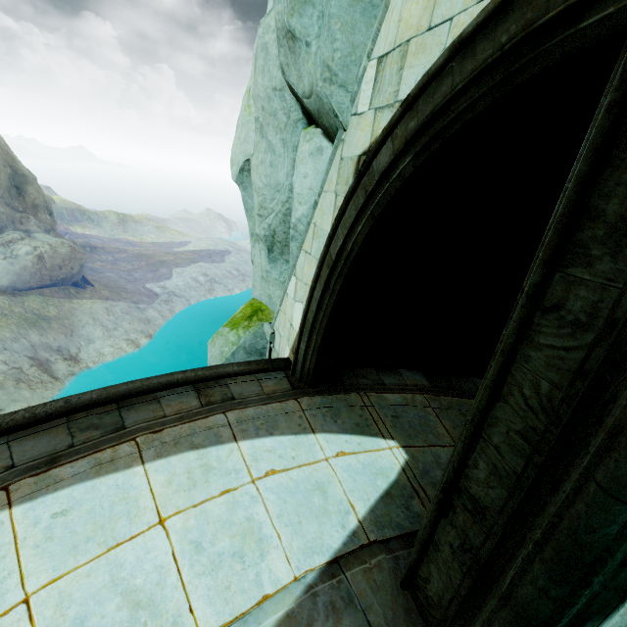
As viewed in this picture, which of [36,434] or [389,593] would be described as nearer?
[389,593]

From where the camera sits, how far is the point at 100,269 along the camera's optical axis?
130 feet

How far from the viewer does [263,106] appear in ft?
17.3

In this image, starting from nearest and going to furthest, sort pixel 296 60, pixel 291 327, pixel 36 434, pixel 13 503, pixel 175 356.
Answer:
pixel 13 503 < pixel 36 434 < pixel 296 60 < pixel 291 327 < pixel 175 356

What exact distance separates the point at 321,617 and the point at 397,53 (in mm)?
4390

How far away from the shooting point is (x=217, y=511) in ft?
9.16

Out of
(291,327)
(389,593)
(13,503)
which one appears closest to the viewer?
(389,593)

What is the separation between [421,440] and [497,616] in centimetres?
241

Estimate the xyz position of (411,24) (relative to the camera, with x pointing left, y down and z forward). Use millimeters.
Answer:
(-771, -2259, 2455)

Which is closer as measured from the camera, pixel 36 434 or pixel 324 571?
pixel 324 571

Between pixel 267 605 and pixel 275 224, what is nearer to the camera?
pixel 267 605

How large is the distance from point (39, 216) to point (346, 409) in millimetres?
42113

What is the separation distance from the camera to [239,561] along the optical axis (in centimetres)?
246

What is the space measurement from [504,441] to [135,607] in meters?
2.62

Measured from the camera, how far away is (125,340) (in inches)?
1244

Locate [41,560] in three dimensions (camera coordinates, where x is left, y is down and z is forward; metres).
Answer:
(1.98, 1.80, 2.28)

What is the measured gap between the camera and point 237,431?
3688mm

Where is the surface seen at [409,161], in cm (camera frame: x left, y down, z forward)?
(-78, -125, 256)

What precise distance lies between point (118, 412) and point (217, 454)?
1345 millimetres

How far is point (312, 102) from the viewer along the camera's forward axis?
11.9 ft

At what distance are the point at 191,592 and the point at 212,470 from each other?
1018mm

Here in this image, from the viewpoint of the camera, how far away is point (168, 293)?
4241cm

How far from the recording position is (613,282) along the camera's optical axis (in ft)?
4.10
